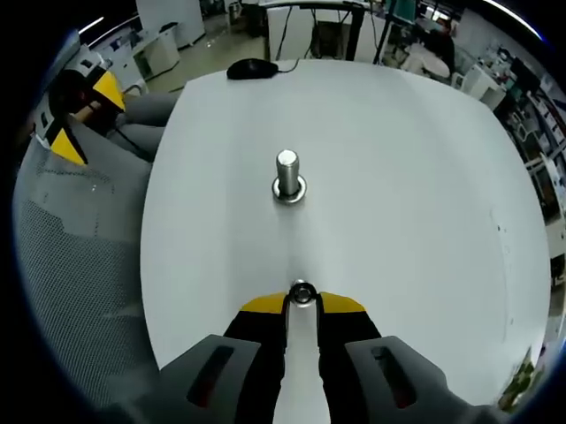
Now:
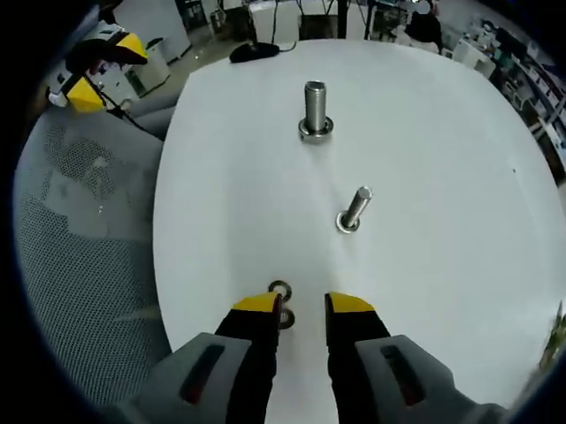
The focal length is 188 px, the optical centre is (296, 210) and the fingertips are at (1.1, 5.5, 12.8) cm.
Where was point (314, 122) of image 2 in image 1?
[286, 188]
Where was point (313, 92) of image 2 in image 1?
[284, 166]
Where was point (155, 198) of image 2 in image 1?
[144, 211]
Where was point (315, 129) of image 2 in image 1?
[287, 193]
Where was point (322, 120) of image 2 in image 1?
[294, 187]
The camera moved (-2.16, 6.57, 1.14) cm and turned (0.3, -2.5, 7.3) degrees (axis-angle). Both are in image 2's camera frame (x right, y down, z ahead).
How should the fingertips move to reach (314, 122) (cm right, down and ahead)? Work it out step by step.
In image 1: (286, 188)
Lens distortion: too large to triangulate
Depth by eye ≈ 16.5 cm
Right of the camera ≈ 1.7 cm
Down from the camera ≈ -8.5 cm
From the fingertips = (right, down, depth) - fingertips = (1.7, -8.5, 16.5) - (1.1, 5.5, 12.8) = (0.6, -14.0, 3.7) cm
Between the fingers? no
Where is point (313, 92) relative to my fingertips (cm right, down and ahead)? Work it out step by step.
In image 1: (284, 166)
Lens distortion: too large to triangulate
Depth by eye ≈ 13.3 cm
Right of the camera ≈ 1.4 cm
Down from the camera ≈ -9.9 cm
From the fingertips = (right, down, depth) - fingertips = (1.4, -9.9, 13.3) - (1.1, 5.5, 12.8) = (0.3, -15.4, 0.5) cm
Between the fingers? no
